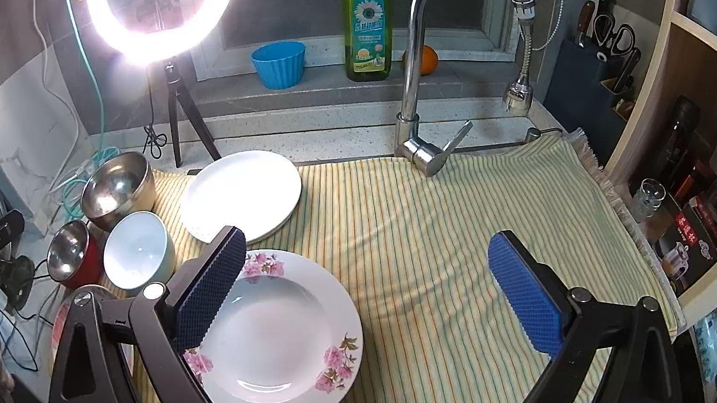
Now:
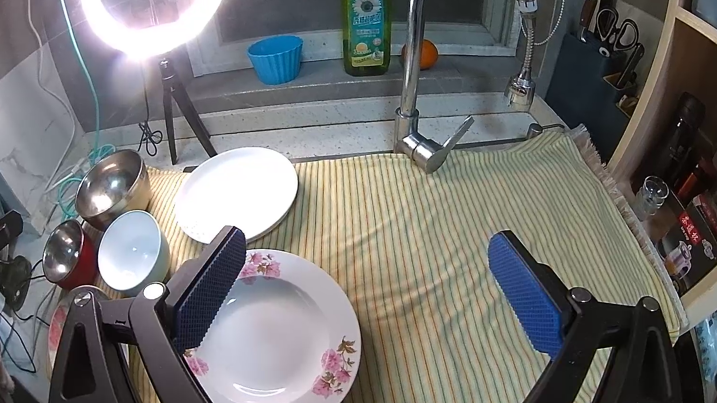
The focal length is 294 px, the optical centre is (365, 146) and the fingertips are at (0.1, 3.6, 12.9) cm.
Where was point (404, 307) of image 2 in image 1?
[405, 306]
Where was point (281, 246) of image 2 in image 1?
[284, 247]
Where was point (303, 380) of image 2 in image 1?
[305, 377]
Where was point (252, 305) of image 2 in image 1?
[256, 304]
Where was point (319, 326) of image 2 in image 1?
[321, 323]
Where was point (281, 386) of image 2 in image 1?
[284, 382]
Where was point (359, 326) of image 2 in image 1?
[361, 324]
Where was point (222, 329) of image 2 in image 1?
[226, 326]
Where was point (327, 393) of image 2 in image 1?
[330, 389]
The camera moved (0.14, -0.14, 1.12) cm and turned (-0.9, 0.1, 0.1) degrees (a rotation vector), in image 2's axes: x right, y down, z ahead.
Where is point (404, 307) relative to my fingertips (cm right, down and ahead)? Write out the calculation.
Match in image 1: (405, 306)
Lens distortion: too large to triangulate
Depth: about 27.2 cm
Right of the camera: about 4.2 cm
Down from the camera: about 16.8 cm
From the fingertips = (right, down, depth) - fingertips = (4.2, 16.8, 27.2) - (0.1, 3.6, 12.9) = (4.1, 13.2, 14.3) cm
Between the fingers? no
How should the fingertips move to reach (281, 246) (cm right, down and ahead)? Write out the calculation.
Match in image 1: (284, 247)
Lens distortion: small
Corrected for the turn = (284, 247) rotated by (0.9, -0.1, -0.1) degrees = (284, 242)
Shift in y = 242 - 246 = -4 px, too small to triangulate
Depth: about 32.9 cm
Right of the camera: about -10.1 cm
Down from the camera: about 12.0 cm
From the fingertips = (right, down, depth) - fingertips = (-10.1, 12.0, 32.9) - (0.1, 3.6, 12.9) = (-10.2, 8.4, 20.0) cm
Between the fingers? no
